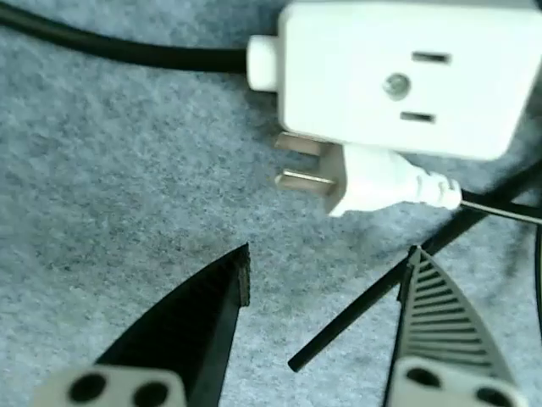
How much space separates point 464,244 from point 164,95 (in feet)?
0.345

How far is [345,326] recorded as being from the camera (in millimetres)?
135

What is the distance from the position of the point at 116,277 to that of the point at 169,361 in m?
0.078

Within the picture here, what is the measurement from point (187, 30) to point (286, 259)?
8.0 centimetres

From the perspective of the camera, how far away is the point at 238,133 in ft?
0.349

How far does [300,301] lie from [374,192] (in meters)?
0.073

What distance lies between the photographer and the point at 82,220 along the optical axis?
0.426 feet

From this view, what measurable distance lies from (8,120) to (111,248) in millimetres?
53

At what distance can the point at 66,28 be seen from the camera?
8.9 centimetres

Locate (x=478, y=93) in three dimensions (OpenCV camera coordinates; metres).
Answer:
(0.040, -0.021, 0.074)

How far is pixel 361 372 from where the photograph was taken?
184mm

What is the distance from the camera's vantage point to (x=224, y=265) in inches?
4.49

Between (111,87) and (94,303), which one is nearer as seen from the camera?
(111,87)

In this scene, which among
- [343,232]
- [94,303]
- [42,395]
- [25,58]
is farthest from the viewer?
[94,303]

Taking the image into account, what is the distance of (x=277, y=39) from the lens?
0.264ft

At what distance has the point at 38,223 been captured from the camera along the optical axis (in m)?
0.132

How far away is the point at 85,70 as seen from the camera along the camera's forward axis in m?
0.097

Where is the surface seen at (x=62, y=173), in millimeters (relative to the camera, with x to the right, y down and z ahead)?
(-64, -9, 118)

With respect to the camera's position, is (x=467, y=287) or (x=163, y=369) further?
(x=467, y=287)

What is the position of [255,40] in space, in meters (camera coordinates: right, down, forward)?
(-0.003, -0.034, 0.081)

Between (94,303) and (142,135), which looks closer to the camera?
(142,135)

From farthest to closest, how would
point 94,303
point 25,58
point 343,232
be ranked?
1. point 94,303
2. point 343,232
3. point 25,58

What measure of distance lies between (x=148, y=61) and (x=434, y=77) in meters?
0.064
